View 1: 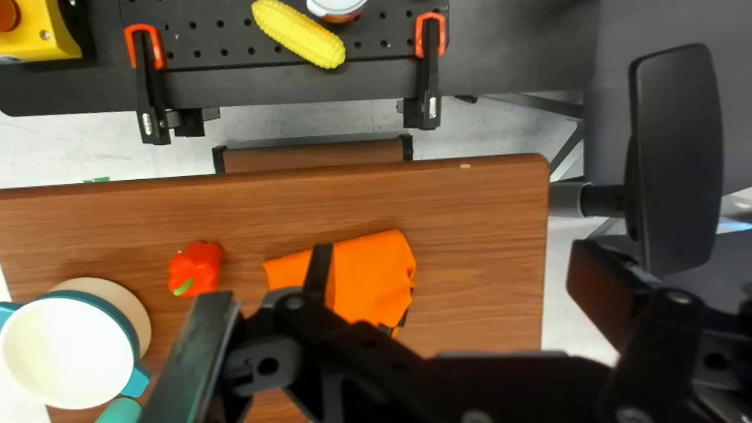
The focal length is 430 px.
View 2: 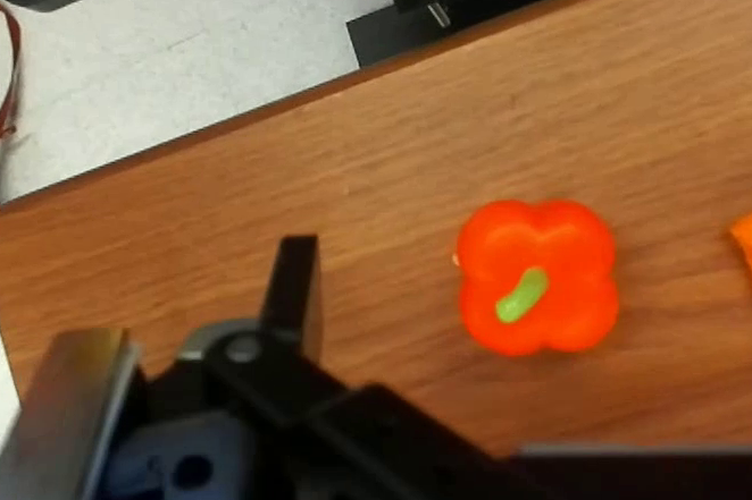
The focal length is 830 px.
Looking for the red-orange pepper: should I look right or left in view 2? Right.
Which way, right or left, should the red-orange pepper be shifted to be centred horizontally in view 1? Right.
